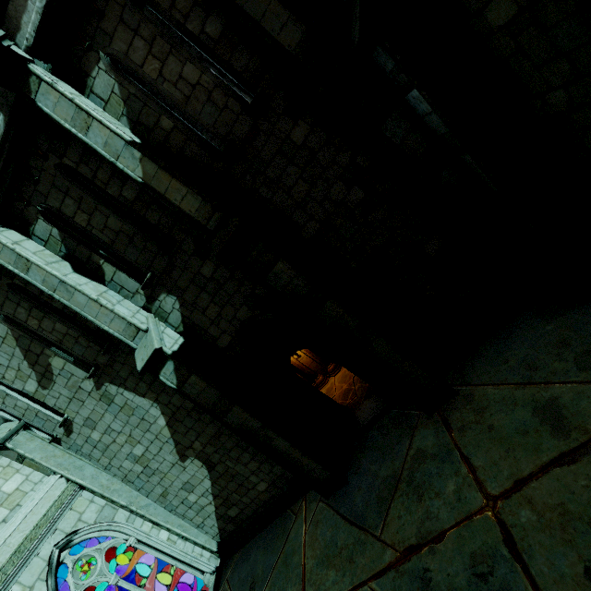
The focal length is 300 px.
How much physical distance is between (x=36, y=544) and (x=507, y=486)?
9914 millimetres

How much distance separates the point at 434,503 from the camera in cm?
479

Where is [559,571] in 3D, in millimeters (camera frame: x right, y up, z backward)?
(2875, -3006, -3223)

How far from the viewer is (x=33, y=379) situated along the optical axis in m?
7.70

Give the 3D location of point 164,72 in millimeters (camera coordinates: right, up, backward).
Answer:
(-2270, 3874, -5133)

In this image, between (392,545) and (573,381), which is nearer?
(573,381)

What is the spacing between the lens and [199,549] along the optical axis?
8.88m

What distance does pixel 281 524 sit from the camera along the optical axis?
7812mm

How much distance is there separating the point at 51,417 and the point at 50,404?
1.65 feet

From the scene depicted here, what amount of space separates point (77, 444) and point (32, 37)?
371 inches

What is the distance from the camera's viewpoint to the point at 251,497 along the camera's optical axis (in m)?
8.33

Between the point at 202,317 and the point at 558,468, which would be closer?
the point at 558,468

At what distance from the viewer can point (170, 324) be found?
6867 millimetres

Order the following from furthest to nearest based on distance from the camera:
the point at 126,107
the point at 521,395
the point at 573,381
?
the point at 126,107 > the point at 521,395 > the point at 573,381

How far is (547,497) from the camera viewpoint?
12.1 feet

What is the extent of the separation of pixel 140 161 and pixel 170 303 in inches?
116

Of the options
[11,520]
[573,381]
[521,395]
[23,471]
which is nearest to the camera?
[573,381]

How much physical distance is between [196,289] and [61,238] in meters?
3.01

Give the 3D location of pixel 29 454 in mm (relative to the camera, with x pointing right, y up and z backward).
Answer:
(-7089, -4239, -7863)

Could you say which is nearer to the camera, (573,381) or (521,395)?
(573,381)

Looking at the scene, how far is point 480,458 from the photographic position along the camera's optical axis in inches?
182

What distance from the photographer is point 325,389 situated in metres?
10.2

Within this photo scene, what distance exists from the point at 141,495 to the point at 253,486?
139 inches
